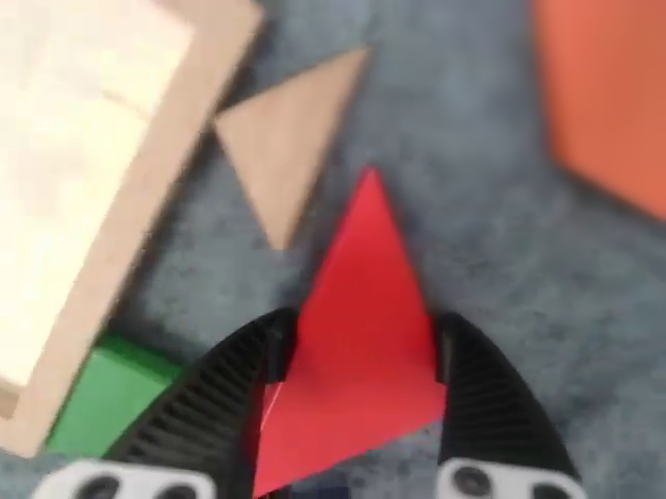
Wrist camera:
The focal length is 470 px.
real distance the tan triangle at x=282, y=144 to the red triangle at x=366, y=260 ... 0.03 metres.
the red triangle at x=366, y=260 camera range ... 0.11 metres.
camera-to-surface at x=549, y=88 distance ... 0.10 metres.
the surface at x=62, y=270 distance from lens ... 0.11 metres.
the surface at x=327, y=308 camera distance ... 0.11 metres.
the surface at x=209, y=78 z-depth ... 0.09 metres.
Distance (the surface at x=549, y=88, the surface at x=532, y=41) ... 0.01 metres.
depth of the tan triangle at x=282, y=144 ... 0.10 metres.
